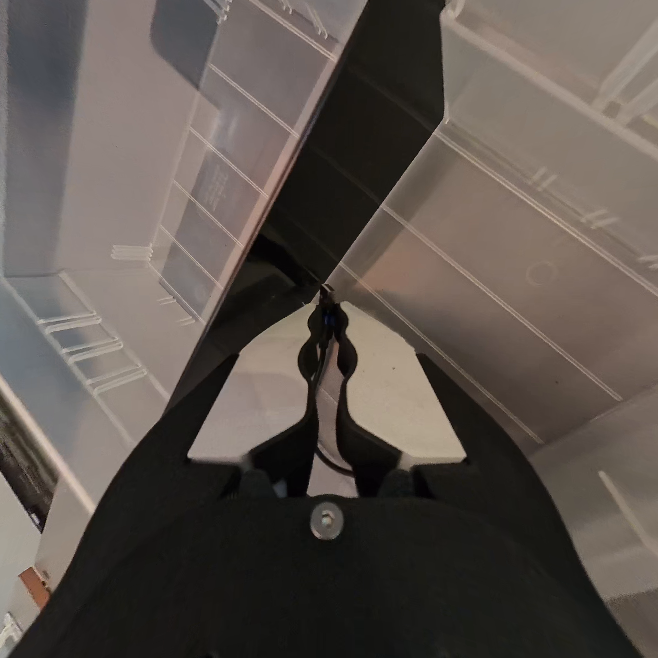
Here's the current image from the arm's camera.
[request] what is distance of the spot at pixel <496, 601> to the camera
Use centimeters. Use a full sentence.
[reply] The range from the camera to the spot at pixel <496, 601> is 4.0 cm.
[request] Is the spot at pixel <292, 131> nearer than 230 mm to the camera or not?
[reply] Yes
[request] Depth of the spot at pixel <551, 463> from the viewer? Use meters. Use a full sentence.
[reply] Measured from the camera, the spot at pixel <551, 463> is 0.122 m away.
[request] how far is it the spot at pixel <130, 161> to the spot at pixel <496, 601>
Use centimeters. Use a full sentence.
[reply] The vector from the spot at pixel <130, 161> to the spot at pixel <496, 601> has a length of 23.9 cm.
